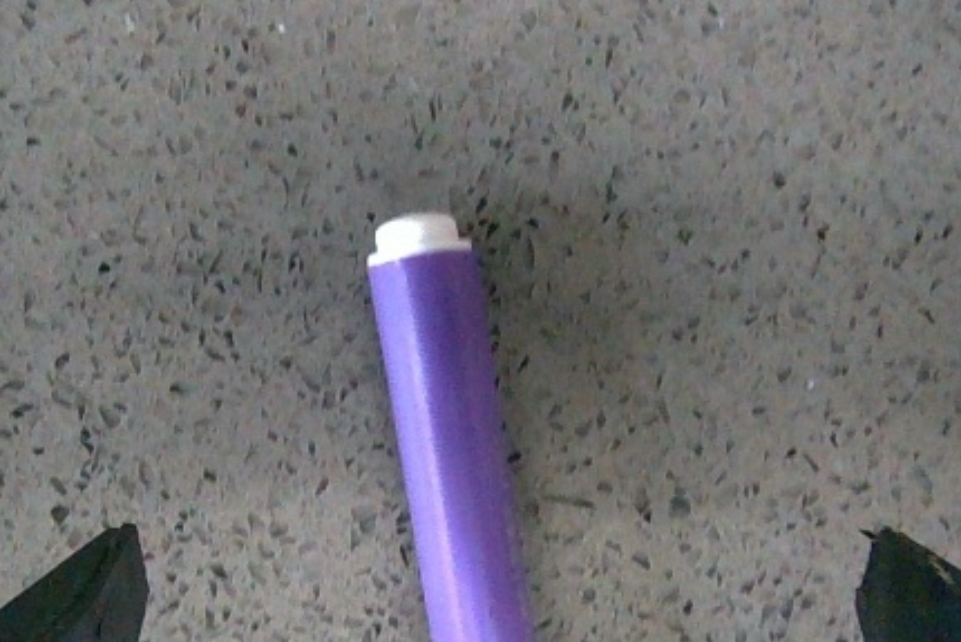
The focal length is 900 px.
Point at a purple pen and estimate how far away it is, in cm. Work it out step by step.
Location: (427, 296)
Edge pixels: (421, 569), (516, 553)
Size in pixels = √((516 − 421)² + (569 − 553)²) = 96 px
Real size ≈ 1.4 cm
Depth = focal length × real size ÷ size in pixels = 900 × 1.4 ÷ 96 = 13.1 cm
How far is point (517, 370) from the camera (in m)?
0.139
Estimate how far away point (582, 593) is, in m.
0.141
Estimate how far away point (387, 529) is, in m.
0.140
